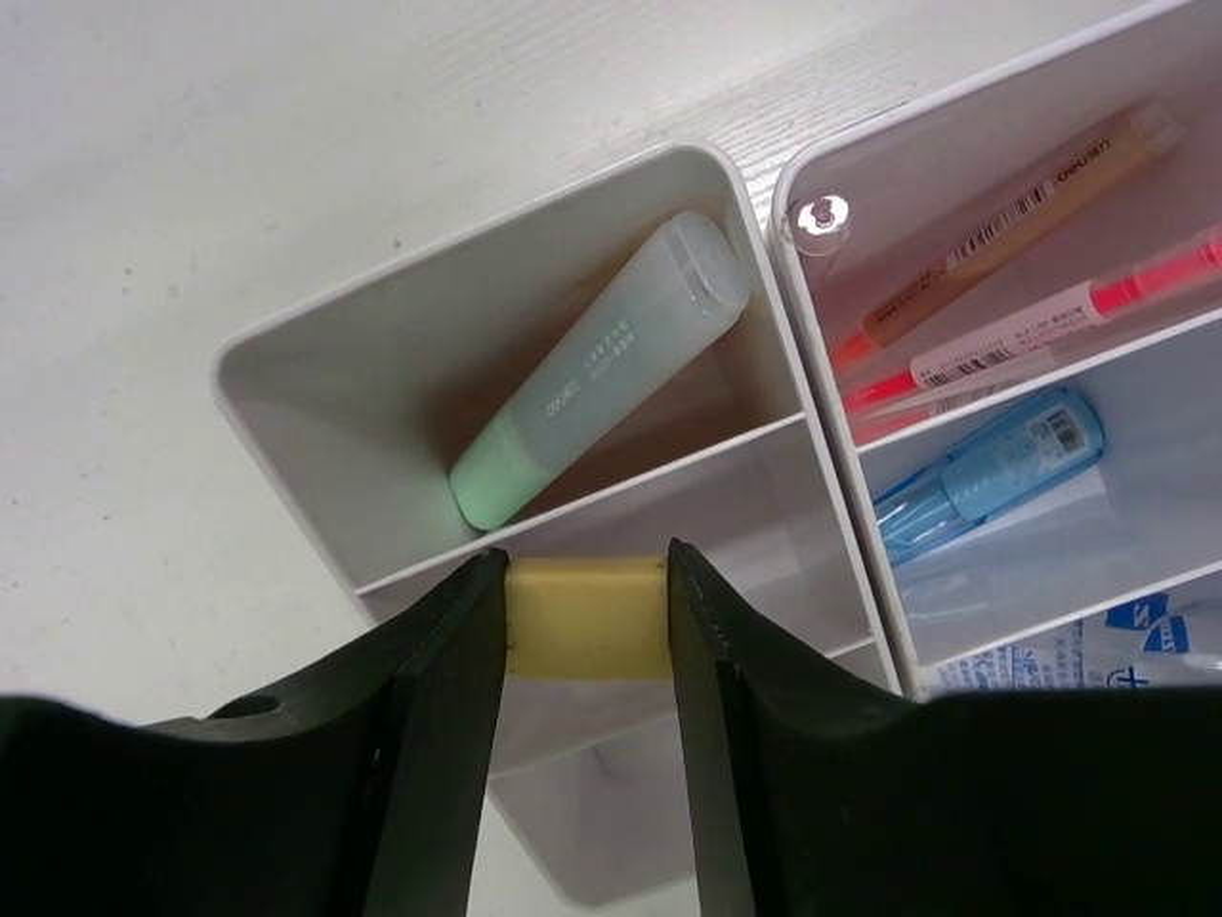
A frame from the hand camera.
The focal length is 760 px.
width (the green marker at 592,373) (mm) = 22
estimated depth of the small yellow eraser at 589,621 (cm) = 13.8
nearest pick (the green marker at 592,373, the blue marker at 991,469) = green marker
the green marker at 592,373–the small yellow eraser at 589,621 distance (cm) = 5.2
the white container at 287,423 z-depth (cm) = 14.3
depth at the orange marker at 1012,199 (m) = 0.171
